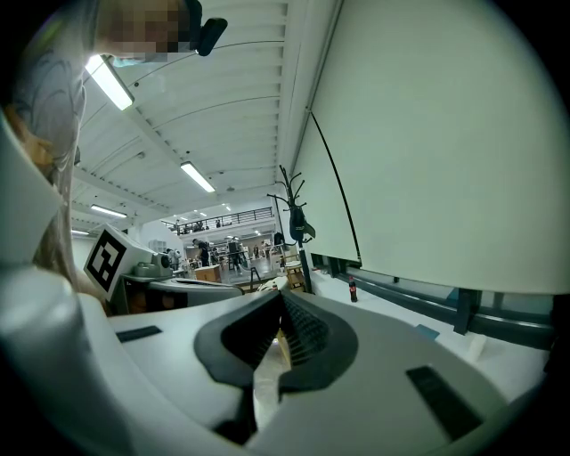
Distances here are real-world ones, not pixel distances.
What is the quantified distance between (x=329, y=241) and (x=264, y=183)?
2962 mm

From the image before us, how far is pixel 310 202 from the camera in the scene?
2174 millimetres

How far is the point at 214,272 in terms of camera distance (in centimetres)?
352.1

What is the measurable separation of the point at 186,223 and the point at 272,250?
3.31 metres

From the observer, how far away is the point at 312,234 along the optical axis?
1.17 metres

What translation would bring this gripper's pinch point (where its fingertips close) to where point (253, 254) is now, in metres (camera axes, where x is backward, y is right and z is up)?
(-4.375, -0.968, -0.904)

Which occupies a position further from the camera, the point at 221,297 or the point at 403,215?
the point at 403,215

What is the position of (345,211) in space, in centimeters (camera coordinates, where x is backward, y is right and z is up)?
(-122.6, 60.8, 14.2)

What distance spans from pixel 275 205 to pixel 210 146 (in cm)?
271.1

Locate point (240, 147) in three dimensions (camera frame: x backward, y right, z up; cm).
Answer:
(-227.1, -77.2, 148.4)

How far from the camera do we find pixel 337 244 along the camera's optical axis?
150.8cm

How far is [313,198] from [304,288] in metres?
1.69

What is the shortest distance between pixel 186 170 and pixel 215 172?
2.913 ft

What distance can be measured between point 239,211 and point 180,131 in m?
3.20

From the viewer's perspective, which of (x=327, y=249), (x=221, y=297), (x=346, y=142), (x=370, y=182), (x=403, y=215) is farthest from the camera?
(x=327, y=249)

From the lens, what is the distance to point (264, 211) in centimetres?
458.5

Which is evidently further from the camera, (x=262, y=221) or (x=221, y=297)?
(x=262, y=221)

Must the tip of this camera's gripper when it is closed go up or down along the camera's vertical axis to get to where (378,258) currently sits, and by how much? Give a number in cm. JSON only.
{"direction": "down", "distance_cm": 18.5}

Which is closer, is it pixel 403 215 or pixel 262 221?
pixel 403 215

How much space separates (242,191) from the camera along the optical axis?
13.469 feet

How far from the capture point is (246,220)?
4550 millimetres

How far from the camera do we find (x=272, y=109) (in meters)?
1.59

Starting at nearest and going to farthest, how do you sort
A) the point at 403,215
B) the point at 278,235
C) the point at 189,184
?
the point at 403,215, the point at 189,184, the point at 278,235

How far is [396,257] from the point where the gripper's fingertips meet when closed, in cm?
93.5

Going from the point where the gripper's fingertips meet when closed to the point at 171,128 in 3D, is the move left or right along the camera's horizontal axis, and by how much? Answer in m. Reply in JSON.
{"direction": "left", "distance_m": 1.591}

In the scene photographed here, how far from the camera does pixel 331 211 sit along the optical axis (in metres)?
1.49

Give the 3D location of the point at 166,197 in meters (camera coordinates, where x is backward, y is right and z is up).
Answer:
(-3.147, -3.308, 0.834)
